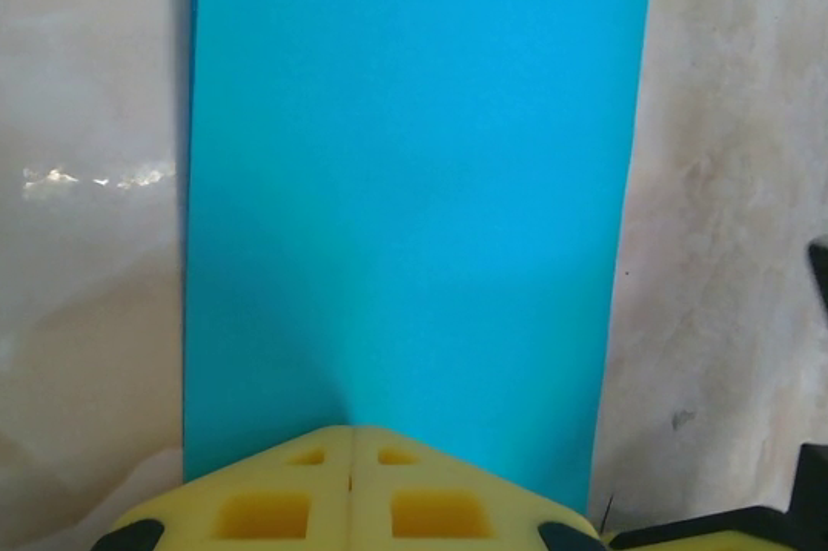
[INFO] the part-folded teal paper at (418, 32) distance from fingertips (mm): 66
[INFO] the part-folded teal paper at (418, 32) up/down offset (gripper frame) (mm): 59 up
